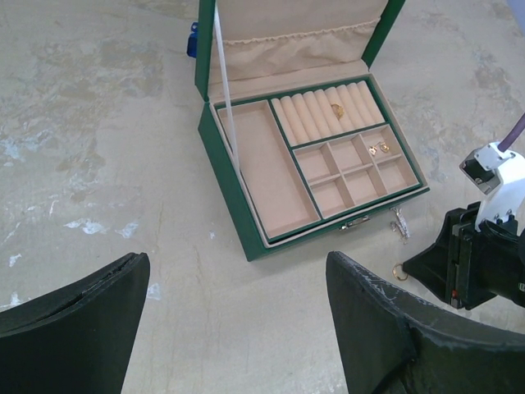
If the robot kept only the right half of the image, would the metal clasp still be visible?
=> Yes
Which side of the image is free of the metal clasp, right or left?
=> Left
